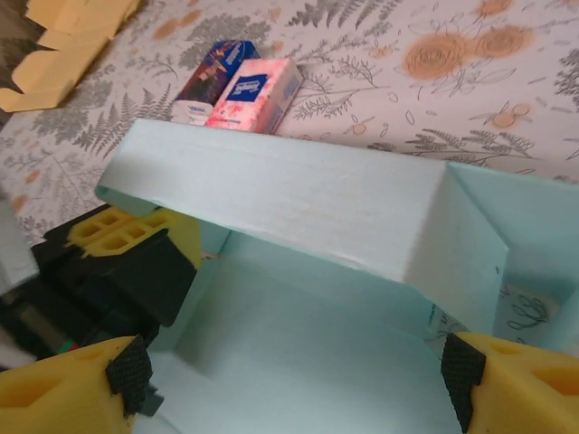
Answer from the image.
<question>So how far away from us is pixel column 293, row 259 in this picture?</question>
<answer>22.6 cm</answer>
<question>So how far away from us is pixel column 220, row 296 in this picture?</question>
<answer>23.6 cm</answer>
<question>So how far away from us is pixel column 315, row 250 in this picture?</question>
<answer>10.2 cm</answer>
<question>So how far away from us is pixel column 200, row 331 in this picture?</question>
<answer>23.0 cm</answer>
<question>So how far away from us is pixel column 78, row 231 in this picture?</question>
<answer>17.5 cm</answer>
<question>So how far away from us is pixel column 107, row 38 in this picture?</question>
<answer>51.9 cm</answer>
